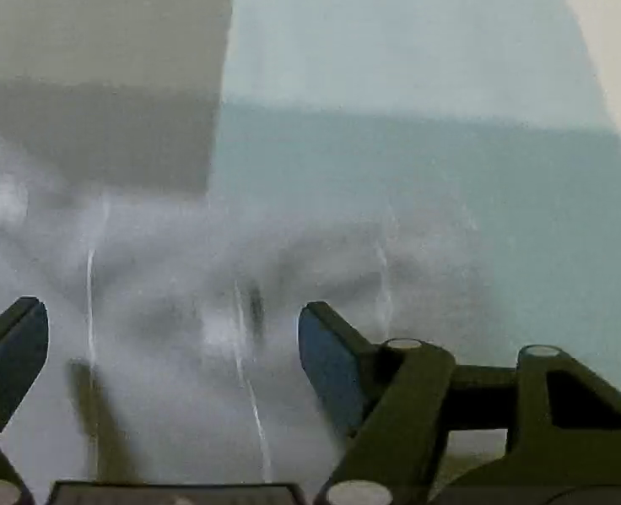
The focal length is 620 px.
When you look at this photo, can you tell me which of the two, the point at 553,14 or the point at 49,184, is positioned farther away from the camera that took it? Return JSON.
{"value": "point at 553,14"}
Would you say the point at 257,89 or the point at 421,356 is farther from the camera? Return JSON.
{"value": "point at 257,89"}
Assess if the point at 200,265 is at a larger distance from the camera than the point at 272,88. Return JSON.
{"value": false}
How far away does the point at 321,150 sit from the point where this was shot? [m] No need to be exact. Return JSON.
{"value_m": 0.23}
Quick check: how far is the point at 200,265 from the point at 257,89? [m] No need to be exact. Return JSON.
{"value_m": 0.08}
